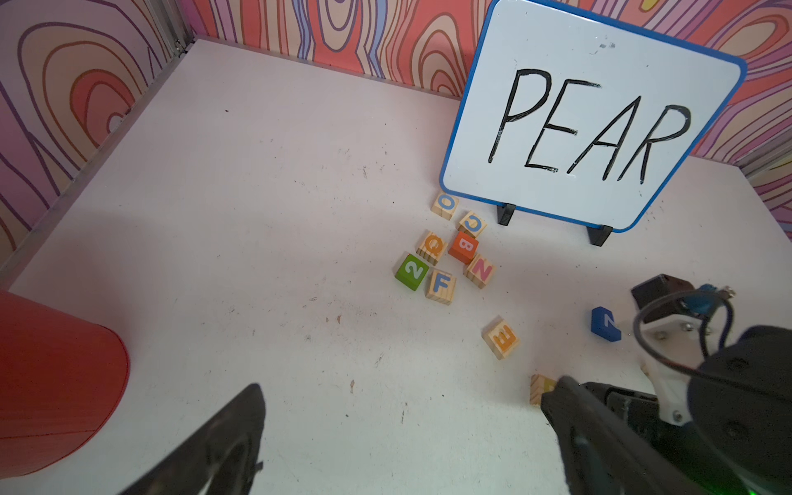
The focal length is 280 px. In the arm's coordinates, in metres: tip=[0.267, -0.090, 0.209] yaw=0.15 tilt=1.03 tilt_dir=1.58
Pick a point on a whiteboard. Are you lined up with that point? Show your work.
Whiteboard: at (592, 100)
Going straight down, the gripper lands at: (349, 415)
Offset right in the picture ≈ 0.245 m
Offset up in the picture ≈ 0.296 m
Picture right, in the arm's axes = (cos(yaw), sin(yaw)) = (cos(0.15), sin(0.15)) = (0.989, 0.149)
Picture up, in the arm's axes = (-sin(yaw), cos(yaw)) = (-0.149, 0.989)
Move = offset right × picture right + offset up × picture up = 0.245 × (0.989, 0.149) + 0.296 × (-0.149, 0.989) = (0.198, 0.329) m
New position = tip + move = (0.267, -0.090) + (0.198, 0.329) = (0.465, 0.239) m
Length of the move = √(0.198² + 0.329²) = 0.384 m
Lined up (within 0.02 m)? 0.384 ≥ 0.02, so no
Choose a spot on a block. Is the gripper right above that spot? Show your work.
Block: at (501, 339)
Going straight down, the gripper lands at: (349, 415)
Offset right in the picture ≈ 0.161 m
Offset up in the picture ≈ 0.069 m
Picture right, in the arm's axes = (cos(yaw), sin(yaw)) = (cos(0.15), sin(0.15)) = (0.989, 0.149)
Picture up, in the arm's axes = (-sin(yaw), cos(yaw)) = (-0.149, 0.989)
Move = offset right × picture right + offset up × picture up = 0.161 × (0.989, 0.149) + 0.069 × (-0.149, 0.989) = (0.149, 0.092) m
New position = tip + move = (0.267, -0.090) + (0.149, 0.092) = (0.416, 0.002) m
Length of the move = √(0.149² + 0.092²) = 0.175 m
Lined up (within 0.02 m)? 0.175 ≥ 0.02, so no
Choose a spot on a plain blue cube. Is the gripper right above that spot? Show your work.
Plain blue cube: at (603, 325)
Going straight down, the gripper lands at: (349, 415)
Offset right in the picture ≈ 0.303 m
Offset up in the picture ≈ 0.089 m
Picture right, in the arm's axes = (cos(yaw), sin(yaw)) = (cos(0.15), sin(0.15)) = (0.989, 0.149)
Picture up, in the arm's axes = (-sin(yaw), cos(yaw)) = (-0.149, 0.989)
Move = offset right × picture right + offset up × picture up = 0.303 × (0.989, 0.149) + 0.089 × (-0.149, 0.989) = (0.286, 0.133) m
New position = tip + move = (0.267, -0.090) + (0.286, 0.133) = (0.553, 0.043) m
Length of the move = √(0.286² + 0.133²) = 0.315 m
Lined up (within 0.02 m)? 0.315 ≥ 0.02, so no
